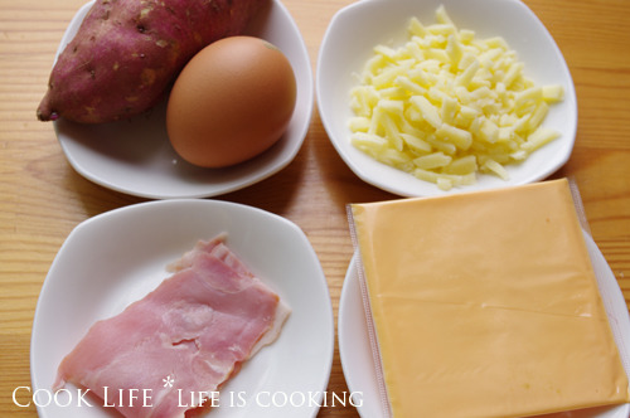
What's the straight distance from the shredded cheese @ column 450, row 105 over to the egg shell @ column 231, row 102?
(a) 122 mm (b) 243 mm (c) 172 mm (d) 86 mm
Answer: (d)
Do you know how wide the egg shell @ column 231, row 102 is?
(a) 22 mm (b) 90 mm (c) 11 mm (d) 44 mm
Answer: (d)
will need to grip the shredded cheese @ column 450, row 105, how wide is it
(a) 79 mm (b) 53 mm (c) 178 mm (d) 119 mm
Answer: (a)
